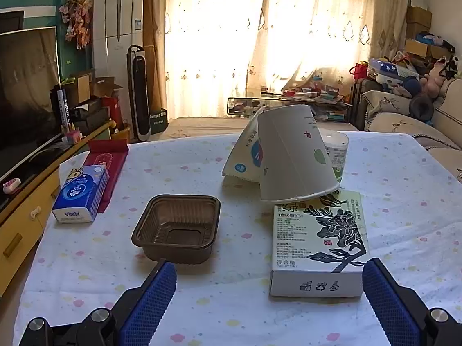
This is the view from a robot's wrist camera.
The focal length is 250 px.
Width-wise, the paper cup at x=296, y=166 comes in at 5.8 cm.
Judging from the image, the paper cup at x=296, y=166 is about 8.5 cm long.
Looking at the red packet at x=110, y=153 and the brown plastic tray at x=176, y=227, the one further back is the red packet.
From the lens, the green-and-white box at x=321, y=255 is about 17.3 cm away.
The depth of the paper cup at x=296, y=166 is 21.6 cm.
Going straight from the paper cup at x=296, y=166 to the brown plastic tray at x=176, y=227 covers 12.7 cm.
